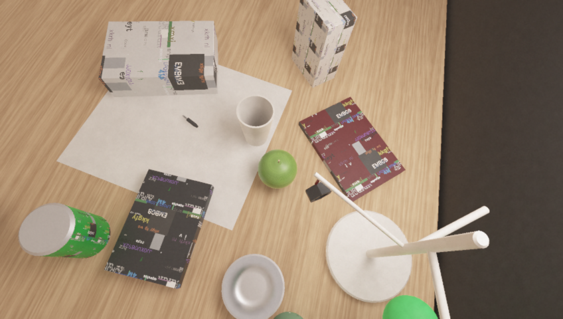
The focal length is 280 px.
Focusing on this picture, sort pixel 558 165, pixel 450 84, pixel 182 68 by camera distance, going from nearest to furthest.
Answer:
pixel 558 165 < pixel 182 68 < pixel 450 84

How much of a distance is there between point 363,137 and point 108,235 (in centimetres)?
51.9

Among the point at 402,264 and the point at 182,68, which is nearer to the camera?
the point at 402,264

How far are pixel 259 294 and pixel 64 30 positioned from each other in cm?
73.4

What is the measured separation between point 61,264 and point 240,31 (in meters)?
0.604

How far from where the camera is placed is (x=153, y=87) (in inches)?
22.74

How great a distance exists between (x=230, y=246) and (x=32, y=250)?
27.8 cm

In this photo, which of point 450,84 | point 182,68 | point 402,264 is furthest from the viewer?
point 450,84

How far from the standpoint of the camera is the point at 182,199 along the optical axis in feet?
1.660

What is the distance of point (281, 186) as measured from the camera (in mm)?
508

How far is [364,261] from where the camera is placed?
1.630 feet

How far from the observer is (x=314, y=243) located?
20.31 inches

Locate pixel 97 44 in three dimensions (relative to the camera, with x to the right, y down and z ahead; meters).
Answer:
(-0.427, -0.265, 0.645)

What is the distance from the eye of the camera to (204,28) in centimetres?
60.1

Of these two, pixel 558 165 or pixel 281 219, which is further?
pixel 281 219

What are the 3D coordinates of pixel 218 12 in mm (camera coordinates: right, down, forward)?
(-159, -373, 706)

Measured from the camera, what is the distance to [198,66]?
56.4 centimetres

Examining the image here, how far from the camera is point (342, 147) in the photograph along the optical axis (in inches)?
22.65

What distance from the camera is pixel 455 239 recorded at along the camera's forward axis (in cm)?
27.1

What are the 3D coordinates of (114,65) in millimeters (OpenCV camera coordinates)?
(-331, -186, 551)

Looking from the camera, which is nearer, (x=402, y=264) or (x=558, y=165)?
(x=558, y=165)

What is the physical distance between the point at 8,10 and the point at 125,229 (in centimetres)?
63.8

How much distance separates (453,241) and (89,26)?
836 mm
